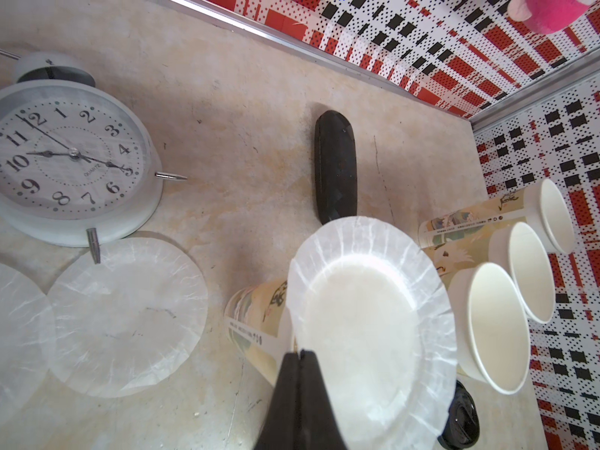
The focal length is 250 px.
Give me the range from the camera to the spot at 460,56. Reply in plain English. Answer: 49.5 cm or so.
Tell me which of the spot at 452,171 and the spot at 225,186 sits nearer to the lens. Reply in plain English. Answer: Pretty sure it's the spot at 225,186.
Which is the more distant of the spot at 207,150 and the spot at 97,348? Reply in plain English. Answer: The spot at 207,150, by depth.
